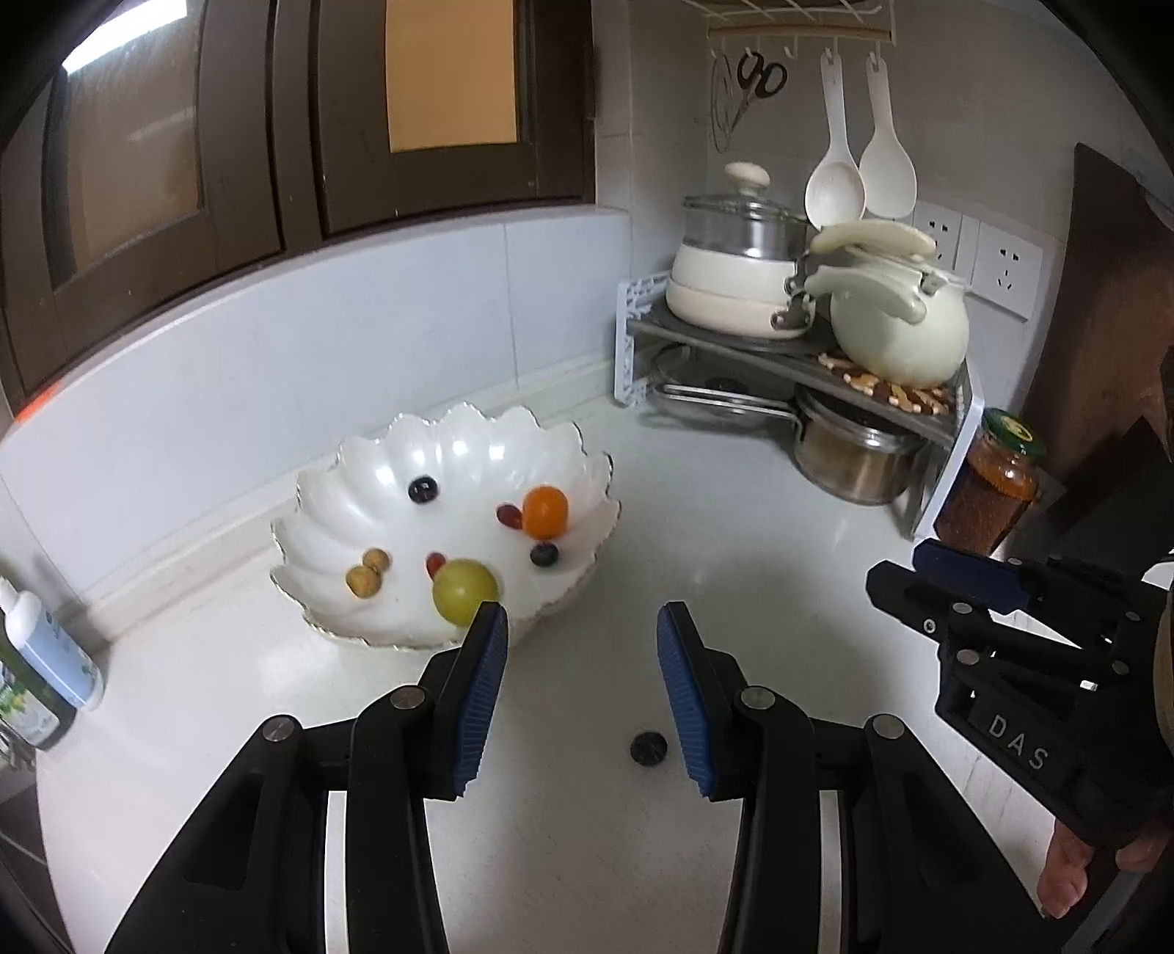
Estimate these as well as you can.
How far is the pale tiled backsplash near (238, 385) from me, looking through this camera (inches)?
~12.3 in
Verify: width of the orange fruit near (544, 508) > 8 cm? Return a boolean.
false
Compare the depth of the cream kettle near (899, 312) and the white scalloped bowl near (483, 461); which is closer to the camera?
the cream kettle
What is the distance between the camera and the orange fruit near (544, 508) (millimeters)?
~363 mm
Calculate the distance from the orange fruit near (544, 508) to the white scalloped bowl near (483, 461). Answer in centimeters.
~11.7 cm
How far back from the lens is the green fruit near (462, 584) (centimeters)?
~29.9 cm
